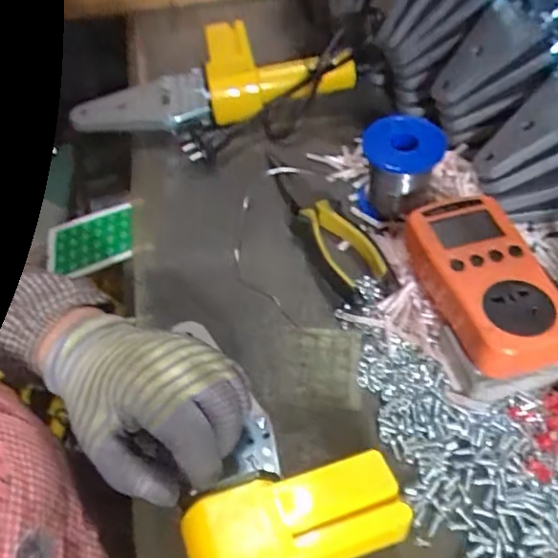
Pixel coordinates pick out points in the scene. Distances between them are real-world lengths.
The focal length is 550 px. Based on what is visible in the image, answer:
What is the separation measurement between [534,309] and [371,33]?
0.993ft

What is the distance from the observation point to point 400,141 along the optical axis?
1.439ft

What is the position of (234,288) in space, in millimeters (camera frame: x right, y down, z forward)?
(-35, 7, 435)

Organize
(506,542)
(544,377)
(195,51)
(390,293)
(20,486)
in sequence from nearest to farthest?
(20,486)
(506,542)
(544,377)
(390,293)
(195,51)

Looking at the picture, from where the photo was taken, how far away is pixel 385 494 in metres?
0.284

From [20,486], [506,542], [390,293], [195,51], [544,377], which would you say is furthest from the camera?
[195,51]

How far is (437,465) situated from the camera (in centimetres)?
33.4

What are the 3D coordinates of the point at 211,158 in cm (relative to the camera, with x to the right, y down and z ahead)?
(-6.2, -11.1, 50.5)

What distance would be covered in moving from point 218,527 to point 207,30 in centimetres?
49.1

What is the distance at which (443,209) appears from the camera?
1.251 feet

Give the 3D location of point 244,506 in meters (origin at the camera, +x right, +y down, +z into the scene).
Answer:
(-0.018, 0.115, 0.280)

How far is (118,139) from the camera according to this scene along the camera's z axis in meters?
1.611

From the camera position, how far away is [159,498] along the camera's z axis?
0.942ft

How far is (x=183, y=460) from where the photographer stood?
0.910ft

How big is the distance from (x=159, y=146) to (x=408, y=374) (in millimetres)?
316

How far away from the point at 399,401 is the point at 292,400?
7.0 cm

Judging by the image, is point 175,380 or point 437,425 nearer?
point 175,380

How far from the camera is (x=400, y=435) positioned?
1.143ft

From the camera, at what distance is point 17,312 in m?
0.342

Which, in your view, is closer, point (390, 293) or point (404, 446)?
point (404, 446)

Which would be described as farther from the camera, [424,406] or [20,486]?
[424,406]

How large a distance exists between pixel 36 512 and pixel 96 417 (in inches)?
2.07

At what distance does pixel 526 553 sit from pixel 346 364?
0.495ft
